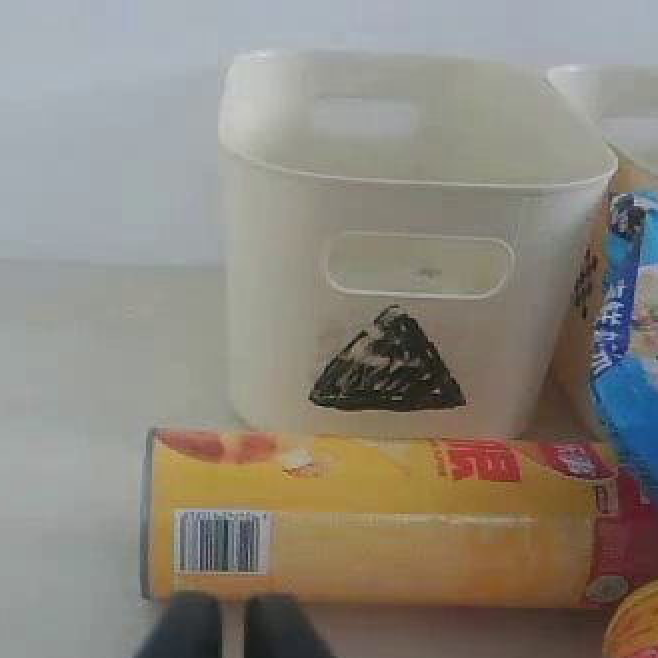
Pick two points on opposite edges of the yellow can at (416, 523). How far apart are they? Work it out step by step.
Actual span: about 5.8 cm
Opposite edges: (415, 605), (419, 441)
Apparent span = sqrt((419 - 415)^2 + (605 - 441)^2) = 164 px
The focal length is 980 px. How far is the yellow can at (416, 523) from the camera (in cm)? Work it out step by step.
Depth = focal length * actual span / apparent span = 980 * 5.8 / 164 = 34.7 cm
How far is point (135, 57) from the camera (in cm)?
60.0
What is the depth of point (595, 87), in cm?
60.4
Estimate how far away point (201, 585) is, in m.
0.339
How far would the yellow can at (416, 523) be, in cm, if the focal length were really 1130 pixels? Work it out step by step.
Depth = focal length * actual span / apparent span = 1130 * 5.8 / 164 = 40.0 cm
